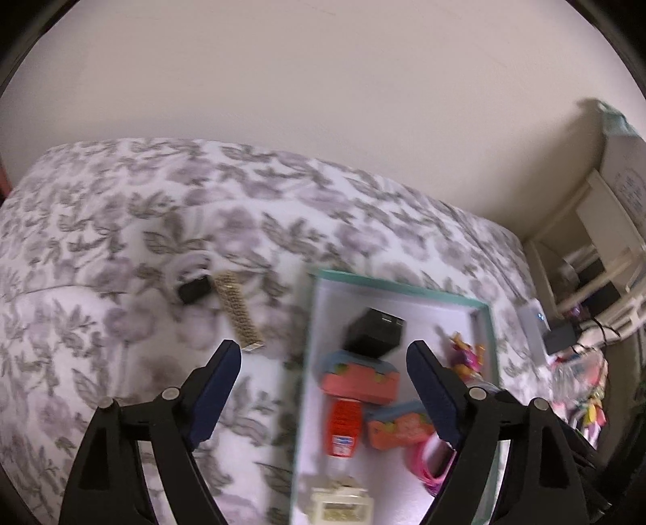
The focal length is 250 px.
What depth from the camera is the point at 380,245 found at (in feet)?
1.035

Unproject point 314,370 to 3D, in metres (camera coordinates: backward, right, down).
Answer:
(-0.219, -0.007, 0.086)

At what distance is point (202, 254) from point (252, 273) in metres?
0.063

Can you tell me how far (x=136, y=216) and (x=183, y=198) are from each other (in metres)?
0.071

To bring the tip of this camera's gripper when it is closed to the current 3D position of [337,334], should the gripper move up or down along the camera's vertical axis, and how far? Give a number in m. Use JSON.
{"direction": "down", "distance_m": 0.022}

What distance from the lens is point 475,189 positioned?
0.402 m

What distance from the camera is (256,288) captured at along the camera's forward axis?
248 millimetres

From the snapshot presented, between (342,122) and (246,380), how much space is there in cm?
37.7

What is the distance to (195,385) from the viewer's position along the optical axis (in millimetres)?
75

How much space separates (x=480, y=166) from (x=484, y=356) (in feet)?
1.109

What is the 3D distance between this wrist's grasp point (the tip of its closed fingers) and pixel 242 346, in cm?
10.5

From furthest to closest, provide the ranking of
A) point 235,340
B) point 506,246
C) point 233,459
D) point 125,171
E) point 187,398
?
1. point 506,246
2. point 125,171
3. point 235,340
4. point 233,459
5. point 187,398

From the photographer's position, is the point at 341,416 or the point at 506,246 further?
the point at 506,246

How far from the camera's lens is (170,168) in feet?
1.010

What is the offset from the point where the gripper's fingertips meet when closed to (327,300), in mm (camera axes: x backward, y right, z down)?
(-127, 6, -11)

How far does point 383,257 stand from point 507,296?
24.8 cm

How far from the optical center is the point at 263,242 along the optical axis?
0.908 feet

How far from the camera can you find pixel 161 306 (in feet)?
0.695

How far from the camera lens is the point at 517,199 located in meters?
0.397

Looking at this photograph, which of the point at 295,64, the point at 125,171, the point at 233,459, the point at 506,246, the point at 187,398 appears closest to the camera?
the point at 187,398

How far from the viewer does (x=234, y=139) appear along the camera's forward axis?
0.365m

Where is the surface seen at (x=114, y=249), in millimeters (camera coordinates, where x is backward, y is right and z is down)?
(-224, -255, -34)

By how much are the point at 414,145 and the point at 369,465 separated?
0.447 m

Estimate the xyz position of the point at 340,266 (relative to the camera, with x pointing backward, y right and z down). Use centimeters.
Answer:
(-28.4, 2.1, -1.3)

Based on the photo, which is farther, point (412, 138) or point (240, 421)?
point (412, 138)

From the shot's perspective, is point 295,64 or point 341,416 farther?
point 295,64

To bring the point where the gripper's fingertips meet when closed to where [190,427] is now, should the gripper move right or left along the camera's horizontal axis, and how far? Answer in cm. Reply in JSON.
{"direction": "left", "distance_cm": 4.1}
